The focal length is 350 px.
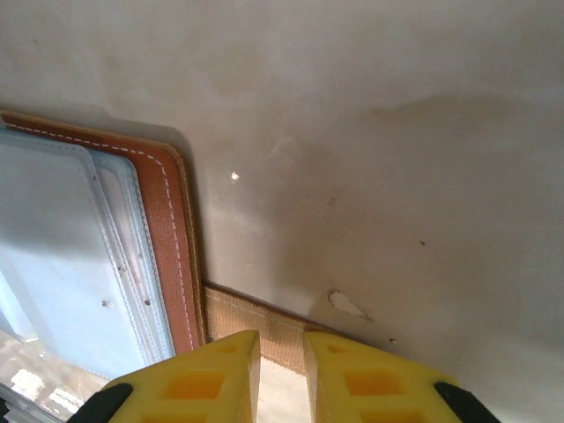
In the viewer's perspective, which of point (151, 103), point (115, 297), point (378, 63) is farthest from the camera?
point (115, 297)

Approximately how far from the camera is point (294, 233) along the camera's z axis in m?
0.077

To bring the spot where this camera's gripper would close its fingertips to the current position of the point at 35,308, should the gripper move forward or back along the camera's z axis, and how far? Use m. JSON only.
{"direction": "forward", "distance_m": 0.038}

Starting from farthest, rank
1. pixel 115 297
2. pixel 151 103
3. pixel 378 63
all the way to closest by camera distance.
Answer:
pixel 115 297 > pixel 151 103 > pixel 378 63

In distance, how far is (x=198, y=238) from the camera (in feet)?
0.295

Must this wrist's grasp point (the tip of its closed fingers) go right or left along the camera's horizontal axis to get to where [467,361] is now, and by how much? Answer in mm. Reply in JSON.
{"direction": "right", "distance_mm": 40}

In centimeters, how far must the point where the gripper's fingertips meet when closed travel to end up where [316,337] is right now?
1.4

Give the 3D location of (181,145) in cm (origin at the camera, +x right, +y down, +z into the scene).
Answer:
(-2.2, -1.5, 7.7)

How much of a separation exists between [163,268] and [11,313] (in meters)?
0.092

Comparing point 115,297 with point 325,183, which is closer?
point 325,183

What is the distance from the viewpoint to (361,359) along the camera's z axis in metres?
0.072

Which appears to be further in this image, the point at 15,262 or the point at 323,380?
the point at 15,262

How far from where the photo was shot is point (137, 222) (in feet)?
0.282

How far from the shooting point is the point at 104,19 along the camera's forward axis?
6.9cm

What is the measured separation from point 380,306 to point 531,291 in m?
0.029

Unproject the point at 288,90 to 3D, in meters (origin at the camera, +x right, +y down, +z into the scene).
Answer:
(0.001, -0.022, 0.061)

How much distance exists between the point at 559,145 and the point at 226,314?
0.275ft

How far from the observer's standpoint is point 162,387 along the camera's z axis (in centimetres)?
6.3

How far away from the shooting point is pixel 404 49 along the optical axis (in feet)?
0.168

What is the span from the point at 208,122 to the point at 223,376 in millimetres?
51

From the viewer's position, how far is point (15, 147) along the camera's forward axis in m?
0.085

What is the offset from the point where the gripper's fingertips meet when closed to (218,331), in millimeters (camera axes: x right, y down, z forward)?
(-20, 0, 11)

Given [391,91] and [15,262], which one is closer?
[391,91]

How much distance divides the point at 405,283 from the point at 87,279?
0.300ft

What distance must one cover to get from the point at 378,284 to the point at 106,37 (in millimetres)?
77

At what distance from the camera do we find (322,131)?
0.062 m

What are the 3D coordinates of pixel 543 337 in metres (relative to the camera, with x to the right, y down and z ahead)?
(0.050, 0.023, 0.065)
